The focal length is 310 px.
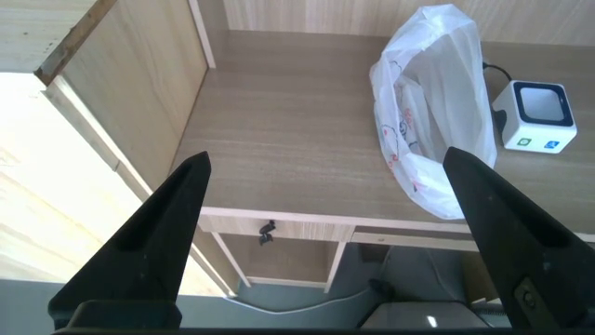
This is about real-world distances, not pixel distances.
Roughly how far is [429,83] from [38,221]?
2.463 ft

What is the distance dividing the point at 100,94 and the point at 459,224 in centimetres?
50.7

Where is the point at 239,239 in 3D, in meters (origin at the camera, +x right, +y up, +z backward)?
(-0.157, -0.178, -0.882)

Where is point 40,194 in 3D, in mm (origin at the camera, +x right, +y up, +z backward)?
(-372, -25, -457)

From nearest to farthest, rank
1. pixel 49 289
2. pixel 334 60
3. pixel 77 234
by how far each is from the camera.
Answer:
pixel 77 234
pixel 334 60
pixel 49 289

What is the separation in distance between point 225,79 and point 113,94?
307 mm

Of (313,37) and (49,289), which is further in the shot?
(49,289)

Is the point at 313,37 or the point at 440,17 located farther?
the point at 313,37

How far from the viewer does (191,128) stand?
22.59 inches

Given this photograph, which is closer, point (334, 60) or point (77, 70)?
point (77, 70)

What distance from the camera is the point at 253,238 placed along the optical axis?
3.525 ft

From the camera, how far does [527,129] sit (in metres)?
0.515

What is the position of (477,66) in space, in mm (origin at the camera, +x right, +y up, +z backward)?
(298, 180, -506)

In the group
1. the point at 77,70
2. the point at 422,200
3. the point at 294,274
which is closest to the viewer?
the point at 77,70

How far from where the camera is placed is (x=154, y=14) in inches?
17.43

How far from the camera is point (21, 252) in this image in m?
0.721

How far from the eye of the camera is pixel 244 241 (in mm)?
945

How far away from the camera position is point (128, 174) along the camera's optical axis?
1.382 ft

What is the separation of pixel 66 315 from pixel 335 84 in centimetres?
63.1

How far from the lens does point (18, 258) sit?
2.513 ft

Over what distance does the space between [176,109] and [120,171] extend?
0.566ft

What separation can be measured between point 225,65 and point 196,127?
183mm

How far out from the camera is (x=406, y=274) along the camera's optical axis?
44.32 inches
